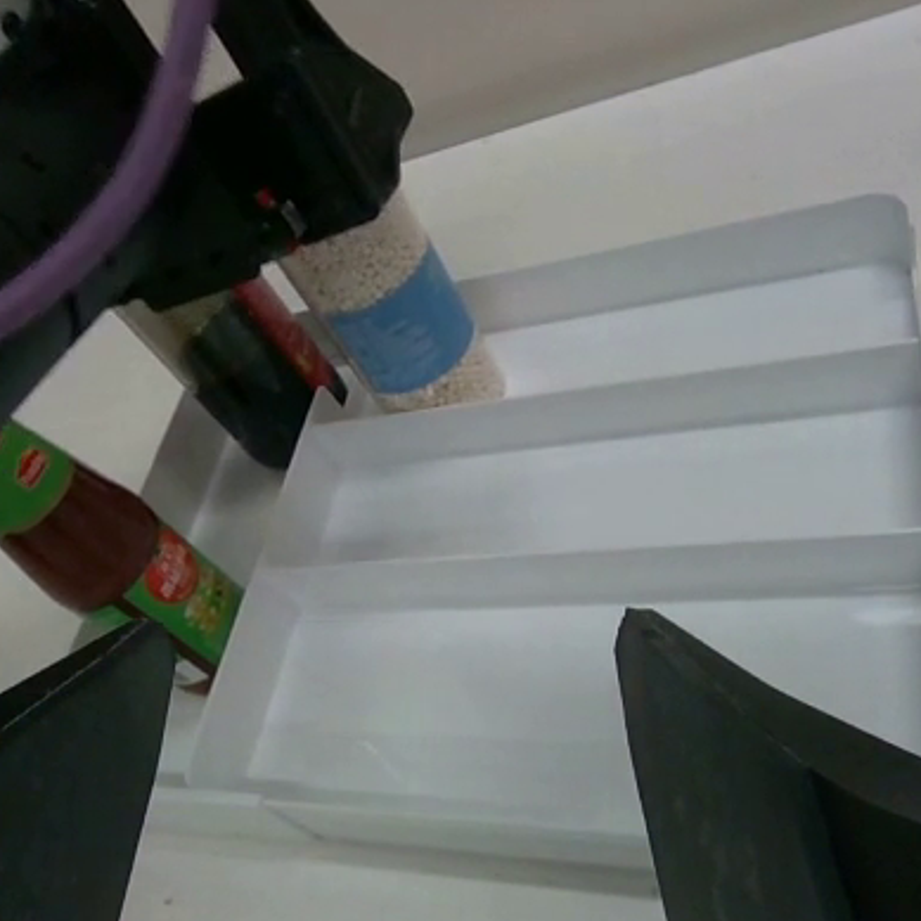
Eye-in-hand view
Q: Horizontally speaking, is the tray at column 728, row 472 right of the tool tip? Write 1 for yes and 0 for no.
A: 1
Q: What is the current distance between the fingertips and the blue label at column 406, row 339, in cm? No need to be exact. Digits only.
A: 26
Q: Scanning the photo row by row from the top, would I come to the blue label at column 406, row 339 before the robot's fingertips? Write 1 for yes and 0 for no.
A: 1
